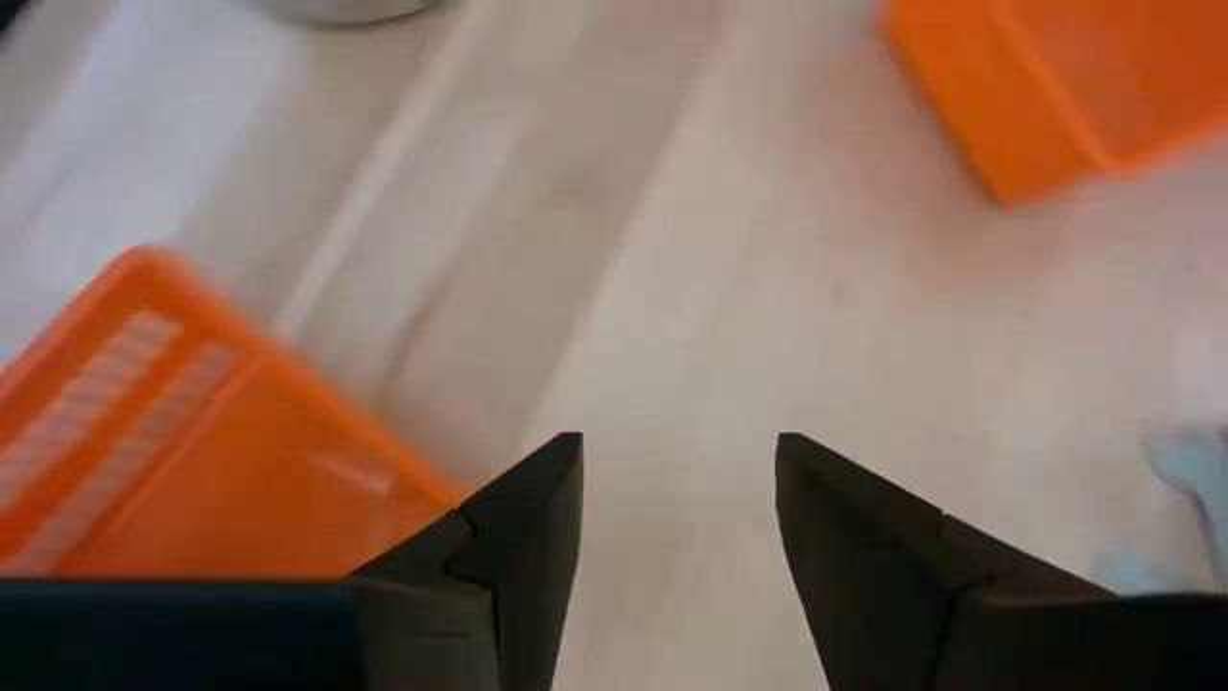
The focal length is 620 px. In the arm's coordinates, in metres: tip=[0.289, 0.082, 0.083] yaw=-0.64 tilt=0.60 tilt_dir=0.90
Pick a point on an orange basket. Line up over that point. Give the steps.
Orange basket: pixel (194, 467)
Spot straight below the gripper: (647, 482)
Gap right in the image ≈ -0.145 m
Gap up in the image ≈ 0.004 m
Image right, in the arm's axes = (cos(yaw), sin(yaw)) = (cos(-0.64), sin(-0.64)) = (0.802, -0.597)
Image up, in the arm's axes = (-sin(yaw), cos(yaw)) = (0.597, 0.802)
Move = gap right × image right + gap up × image up = -0.145 × (0.802, -0.597) + 0.004 × (0.597, 0.802) = (-0.114, 0.090) m
New position = tip + move = (0.289, 0.082) + (-0.114, 0.090) = (0.175, 0.172) m
Distance to move = √((-0.114)² + 0.090²) = 0.145 m
Lined up before the move (within 0.02 m)? 0.145 ≥ 0.02, so no
